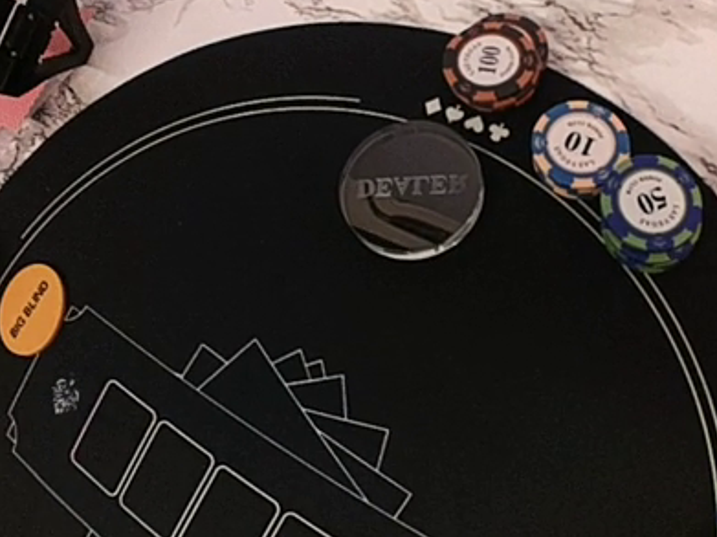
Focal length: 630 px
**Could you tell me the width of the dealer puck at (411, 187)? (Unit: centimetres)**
Around 6.0 centimetres across.

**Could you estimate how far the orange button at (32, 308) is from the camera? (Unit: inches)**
11.2 inches, roughly.

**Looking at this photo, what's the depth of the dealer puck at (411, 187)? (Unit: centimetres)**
About 25.9 centimetres.

